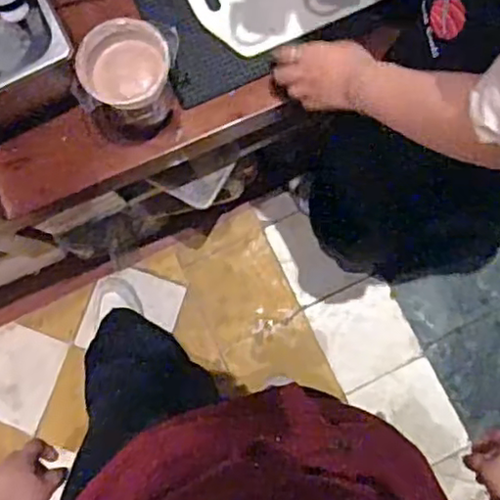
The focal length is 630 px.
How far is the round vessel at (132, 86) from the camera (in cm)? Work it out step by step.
Edge pixels: (128, 17), (129, 139)
Physical span ≈ 14.3 cm
Apparent span = sqrt((129 - 128)^2 + (139 - 17)^2) = 122 px
Distance from the camera = focal length * physical span / apparent span = 630 * 14.3 / 122 = 73.8 cm
